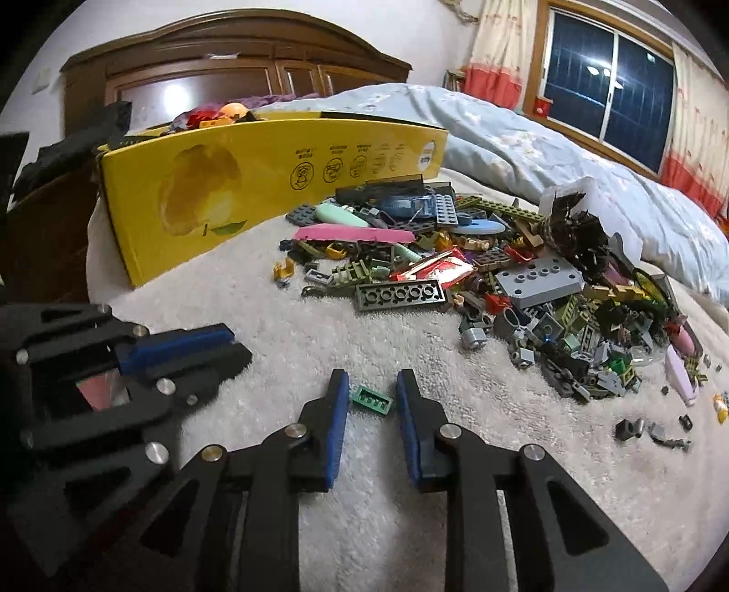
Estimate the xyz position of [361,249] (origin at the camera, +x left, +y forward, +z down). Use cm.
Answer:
(0.6, 18.0, -3.6)

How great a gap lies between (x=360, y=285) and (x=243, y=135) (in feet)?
0.427

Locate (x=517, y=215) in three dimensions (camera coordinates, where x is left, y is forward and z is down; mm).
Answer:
(-130, 215, -80)

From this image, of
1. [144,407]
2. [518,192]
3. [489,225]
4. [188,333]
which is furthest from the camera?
[518,192]

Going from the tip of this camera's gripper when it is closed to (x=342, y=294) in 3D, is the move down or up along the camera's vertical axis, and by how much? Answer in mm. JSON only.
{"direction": "up", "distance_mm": 42}

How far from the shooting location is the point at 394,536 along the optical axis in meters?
0.068

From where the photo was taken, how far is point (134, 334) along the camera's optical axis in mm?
88

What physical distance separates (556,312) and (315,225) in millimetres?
179

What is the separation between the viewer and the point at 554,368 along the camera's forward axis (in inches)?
4.84

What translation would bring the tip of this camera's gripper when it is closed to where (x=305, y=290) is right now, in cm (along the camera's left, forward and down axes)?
(3.8, 2.4, -4.5)

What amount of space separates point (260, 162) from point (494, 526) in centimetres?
22.9

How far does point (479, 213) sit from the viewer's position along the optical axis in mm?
218

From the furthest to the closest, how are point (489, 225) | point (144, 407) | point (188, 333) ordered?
point (489, 225) > point (188, 333) > point (144, 407)

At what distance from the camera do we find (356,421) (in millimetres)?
101

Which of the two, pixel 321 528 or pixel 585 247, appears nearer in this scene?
pixel 321 528

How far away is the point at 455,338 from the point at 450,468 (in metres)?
0.081

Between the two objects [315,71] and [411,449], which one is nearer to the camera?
[411,449]

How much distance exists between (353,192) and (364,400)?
19.4 centimetres

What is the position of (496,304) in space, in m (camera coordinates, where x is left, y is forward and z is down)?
(-0.074, 0.152, 0.000)

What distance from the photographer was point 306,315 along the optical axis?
0.142 meters

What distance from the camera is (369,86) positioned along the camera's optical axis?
85.9 cm

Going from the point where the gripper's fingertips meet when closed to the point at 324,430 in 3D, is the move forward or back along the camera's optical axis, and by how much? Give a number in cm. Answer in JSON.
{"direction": "back", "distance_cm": 5.0}

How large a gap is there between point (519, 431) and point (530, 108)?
2829 mm

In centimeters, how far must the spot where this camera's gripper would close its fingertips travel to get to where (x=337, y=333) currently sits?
2.9

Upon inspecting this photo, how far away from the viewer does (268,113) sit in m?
0.434

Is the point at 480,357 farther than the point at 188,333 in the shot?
Yes

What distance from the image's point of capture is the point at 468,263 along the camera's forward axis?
17.2cm
